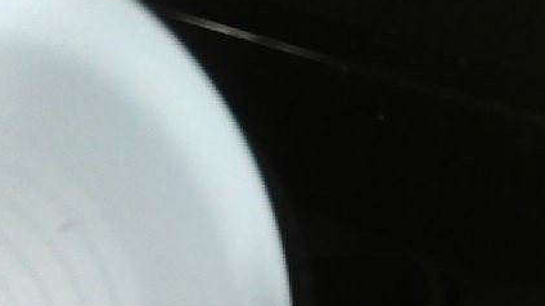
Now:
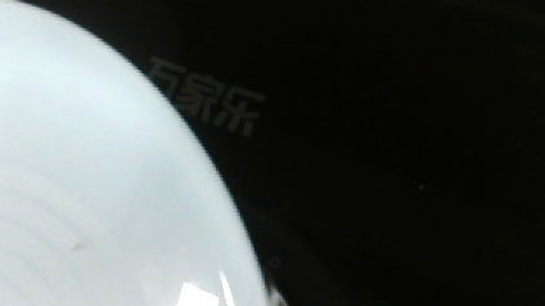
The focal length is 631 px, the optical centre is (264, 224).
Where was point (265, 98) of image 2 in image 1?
out of view
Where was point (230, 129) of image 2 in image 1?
out of view
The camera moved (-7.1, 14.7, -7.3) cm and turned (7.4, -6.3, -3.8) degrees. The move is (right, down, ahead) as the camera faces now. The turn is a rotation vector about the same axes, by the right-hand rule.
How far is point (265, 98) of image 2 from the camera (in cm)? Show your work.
Match in image 1: out of view, so can't triangulate
Depth by eye ≈ 20.6 cm
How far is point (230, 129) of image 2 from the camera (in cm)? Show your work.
Match in image 1: out of view, so can't triangulate
Depth by eye ≈ 20.7 cm
